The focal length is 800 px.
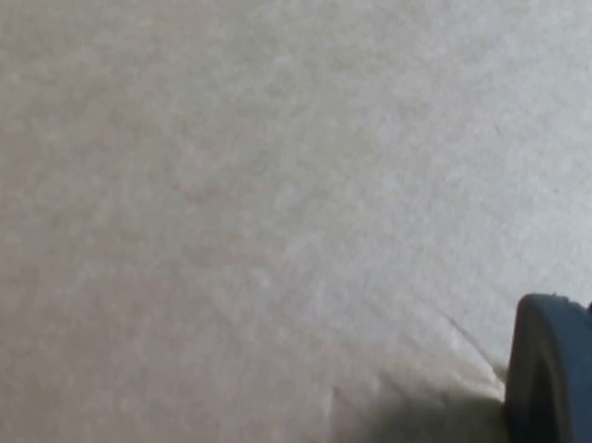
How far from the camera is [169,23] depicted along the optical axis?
16.2 cm

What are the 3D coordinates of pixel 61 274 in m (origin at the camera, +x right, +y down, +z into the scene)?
(-0.036, 0.008, 0.122)

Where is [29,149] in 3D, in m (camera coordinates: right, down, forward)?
(-0.045, -0.012, 0.134)

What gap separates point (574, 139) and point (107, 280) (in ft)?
0.358

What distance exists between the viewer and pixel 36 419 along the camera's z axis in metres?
0.109

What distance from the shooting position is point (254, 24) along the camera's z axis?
0.170 m

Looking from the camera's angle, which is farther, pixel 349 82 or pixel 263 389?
pixel 349 82

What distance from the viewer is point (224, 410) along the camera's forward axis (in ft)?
0.387

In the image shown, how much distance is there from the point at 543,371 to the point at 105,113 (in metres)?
0.086

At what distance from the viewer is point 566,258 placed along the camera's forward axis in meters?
0.157

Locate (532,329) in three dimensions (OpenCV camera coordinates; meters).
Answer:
(0.032, 0.015, 0.111)

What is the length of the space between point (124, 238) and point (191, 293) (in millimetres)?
14

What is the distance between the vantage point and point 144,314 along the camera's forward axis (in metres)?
0.123

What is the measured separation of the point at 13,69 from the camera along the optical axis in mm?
142

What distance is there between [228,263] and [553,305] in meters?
0.051

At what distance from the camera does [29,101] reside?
13.9 cm

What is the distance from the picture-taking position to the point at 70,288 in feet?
0.399

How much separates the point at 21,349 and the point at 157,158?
42 millimetres

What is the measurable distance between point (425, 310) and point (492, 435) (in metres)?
0.023
